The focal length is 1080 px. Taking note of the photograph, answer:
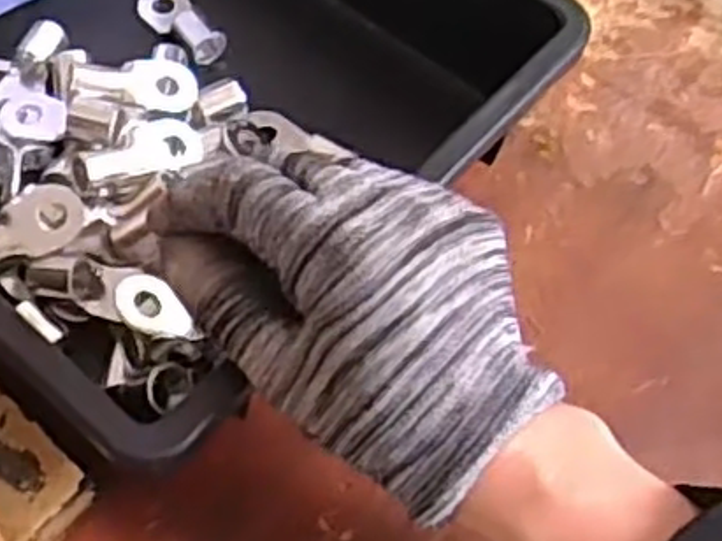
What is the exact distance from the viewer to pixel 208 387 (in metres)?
0.326

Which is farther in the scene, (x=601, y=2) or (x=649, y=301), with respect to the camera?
(x=601, y=2)

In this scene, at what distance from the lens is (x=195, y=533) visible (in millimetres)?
361

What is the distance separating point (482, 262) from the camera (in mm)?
316

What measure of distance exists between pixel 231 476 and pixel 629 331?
16.3 cm

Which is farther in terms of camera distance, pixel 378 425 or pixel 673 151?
pixel 673 151

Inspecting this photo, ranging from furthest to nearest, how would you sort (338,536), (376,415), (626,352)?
(626,352), (338,536), (376,415)

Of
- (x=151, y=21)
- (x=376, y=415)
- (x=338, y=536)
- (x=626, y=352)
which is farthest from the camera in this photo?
(x=151, y=21)

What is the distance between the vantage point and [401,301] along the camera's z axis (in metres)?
0.289

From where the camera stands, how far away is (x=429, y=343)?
11.53 inches

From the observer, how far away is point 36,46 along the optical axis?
43.8 centimetres

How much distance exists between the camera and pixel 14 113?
1.372 ft

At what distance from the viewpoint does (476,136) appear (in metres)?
0.382

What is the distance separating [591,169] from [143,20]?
0.204 meters

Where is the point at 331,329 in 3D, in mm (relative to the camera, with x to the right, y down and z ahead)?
(-8, 15, 292)

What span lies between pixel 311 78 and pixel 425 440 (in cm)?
22.0

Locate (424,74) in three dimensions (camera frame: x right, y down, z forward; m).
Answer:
(0.027, -0.085, 0.470)

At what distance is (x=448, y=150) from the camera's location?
14.81 inches

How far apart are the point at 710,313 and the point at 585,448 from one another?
14.7 centimetres

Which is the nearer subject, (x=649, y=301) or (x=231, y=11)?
(x=649, y=301)

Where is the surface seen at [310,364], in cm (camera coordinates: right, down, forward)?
(-1.4, 2.5, 29.8)

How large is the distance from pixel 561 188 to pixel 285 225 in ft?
0.639

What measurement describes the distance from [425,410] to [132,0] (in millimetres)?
271
